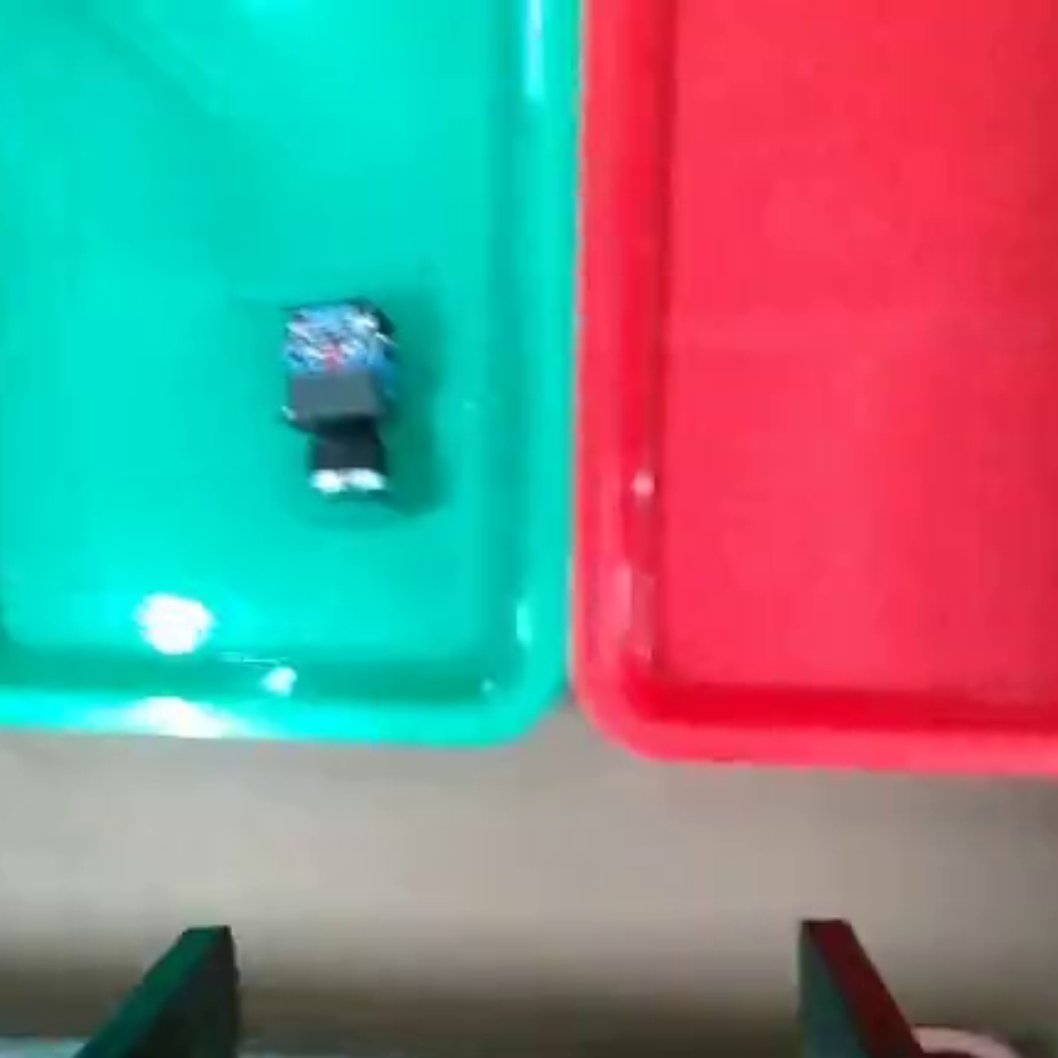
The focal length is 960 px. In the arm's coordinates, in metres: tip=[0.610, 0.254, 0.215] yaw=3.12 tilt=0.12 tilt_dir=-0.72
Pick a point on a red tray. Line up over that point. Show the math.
Red tray: pixel (946, 370)
Spot straight below the gripper: (602, 730)
Offset right in the image ≈ 0.123 m
Offset up in the image ≈ 0.127 m
Image right, in the arm's axes = (cos(yaw), sin(yaw)) = (cos(3.12), sin(3.12)) = (-1.000, 0.022)
Image up, in the arm's axes = (-sin(yaw), cos(yaw)) = (-0.022, -1.000)
Move = offset right × image right + offset up × image up = 0.123 × (-1.000, 0.022) + 0.127 × (-0.022, -1.000) = (-0.126, -0.124) m
New position = tip + move = (0.610, 0.254) + (-0.126, -0.124) = (0.484, 0.130) m
Length of the move = √((-0.126)² + (-0.124)²) = 0.177 m
Lined up already (within 0.02 m)? 0.177 ≥ 0.02, so no
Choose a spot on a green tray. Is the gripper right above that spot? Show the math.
Green tray: pixel (84, 567)
Spot straight below the gripper: (602, 730)
Offset right in the image ≈ -0.208 m
Offset up in the image ≈ 0.060 m
Image right, in the arm's axes = (cos(yaw), sin(yaw)) = (cos(3.12), sin(3.12)) = (-1.000, 0.022)
Image up, in the arm's axes = (-sin(yaw), cos(yaw)) = (-0.022, -1.000)
Move = offset right × image right + offset up × image up = -0.208 × (-1.000, 0.022) + 0.060 × (-0.022, -1.000) = (0.207, -0.065) m
New position = tip + move = (0.610, 0.254) + (0.207, -0.065) = (0.817, 0.189) m
Length of the move = √(0.207² + (-0.065)²) = 0.217 m
Lined up (within 0.02 m)? 0.217 ≥ 0.02, so no
